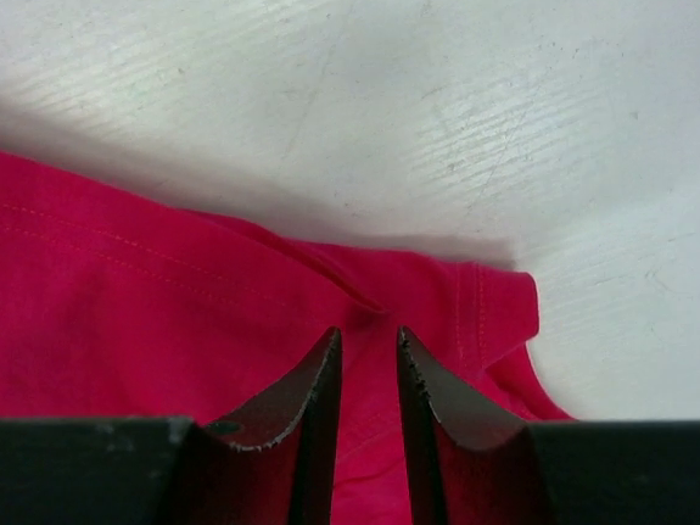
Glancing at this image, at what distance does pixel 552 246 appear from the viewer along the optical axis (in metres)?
0.175

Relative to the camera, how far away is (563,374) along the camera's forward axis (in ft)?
0.662

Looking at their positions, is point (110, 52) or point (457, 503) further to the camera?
point (110, 52)

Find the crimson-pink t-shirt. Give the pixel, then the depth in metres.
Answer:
[135,323], 0.175 metres

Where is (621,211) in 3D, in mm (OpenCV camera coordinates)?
(99, -19, 168)

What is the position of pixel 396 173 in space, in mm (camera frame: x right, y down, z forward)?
(16, -31, 165)

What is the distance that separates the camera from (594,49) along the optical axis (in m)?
0.145

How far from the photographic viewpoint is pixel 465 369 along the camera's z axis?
0.572 feet

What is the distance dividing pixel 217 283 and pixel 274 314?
23mm

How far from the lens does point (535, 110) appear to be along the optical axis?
154 millimetres

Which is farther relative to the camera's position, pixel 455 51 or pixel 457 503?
pixel 455 51

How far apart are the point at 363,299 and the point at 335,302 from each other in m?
0.010

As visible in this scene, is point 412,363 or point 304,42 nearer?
point 412,363

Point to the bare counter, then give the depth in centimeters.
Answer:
[487,91], 15.2 centimeters

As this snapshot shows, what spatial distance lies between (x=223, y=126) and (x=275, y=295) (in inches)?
2.36

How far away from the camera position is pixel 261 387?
7.39 inches

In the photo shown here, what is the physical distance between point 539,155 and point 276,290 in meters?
0.103

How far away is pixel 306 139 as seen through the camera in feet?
0.527

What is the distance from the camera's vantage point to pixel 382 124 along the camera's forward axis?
15.8 centimetres
